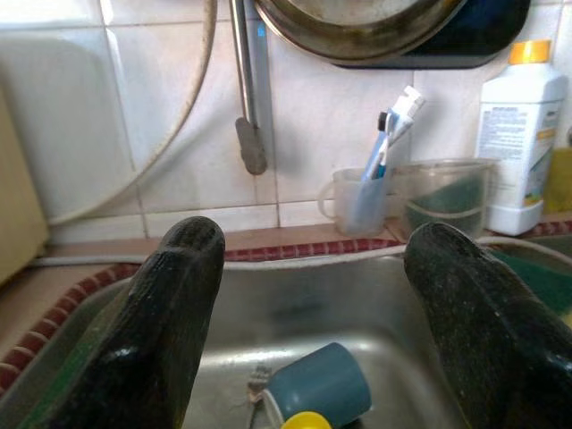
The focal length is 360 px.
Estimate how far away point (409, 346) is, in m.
0.431
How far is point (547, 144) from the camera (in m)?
0.417
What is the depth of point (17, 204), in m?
0.398
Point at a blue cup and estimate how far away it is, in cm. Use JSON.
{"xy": [324, 383], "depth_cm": 35.2}
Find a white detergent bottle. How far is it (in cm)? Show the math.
Position in the image: (521, 100)
Opposite edges: (496, 231), (534, 40)
Apparent size = sqrt((534 - 496)^2 + (231 - 40)^2) = 195 px
True size: about 22.0 cm
Depth = focal length * true size / apparent size = 360 * 22.0 / 195 = 40.6 cm
